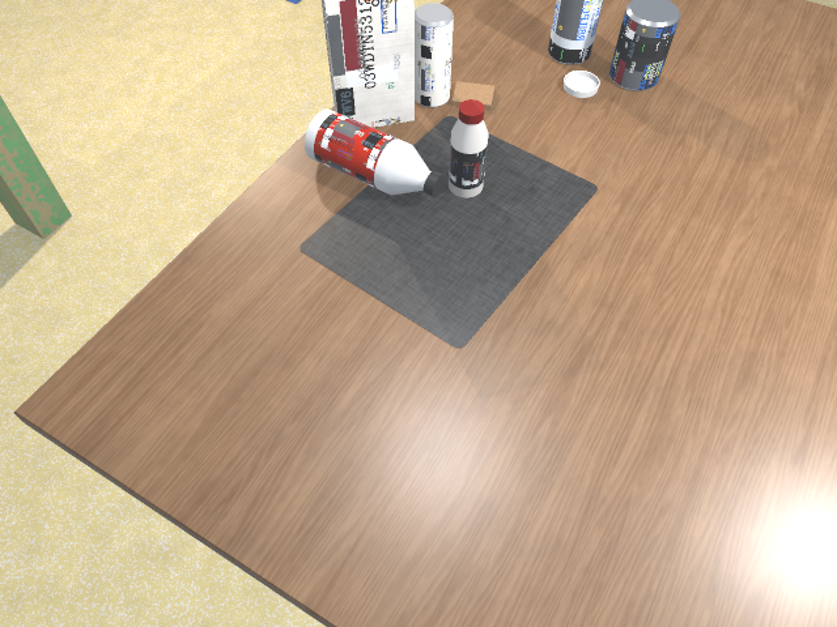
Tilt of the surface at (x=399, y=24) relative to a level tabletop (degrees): 90
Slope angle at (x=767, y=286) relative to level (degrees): 0
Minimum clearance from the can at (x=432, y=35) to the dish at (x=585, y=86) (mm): 171
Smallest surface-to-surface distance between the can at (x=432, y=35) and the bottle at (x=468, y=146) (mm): 138
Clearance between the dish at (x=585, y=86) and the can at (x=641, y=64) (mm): 23
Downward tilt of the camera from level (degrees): 55
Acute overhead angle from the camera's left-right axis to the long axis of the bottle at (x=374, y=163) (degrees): 32
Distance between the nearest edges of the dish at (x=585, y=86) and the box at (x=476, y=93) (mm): 103
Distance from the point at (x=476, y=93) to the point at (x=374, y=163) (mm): 247
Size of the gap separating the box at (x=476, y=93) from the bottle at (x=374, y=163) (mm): 151
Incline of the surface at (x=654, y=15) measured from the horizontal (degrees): 1
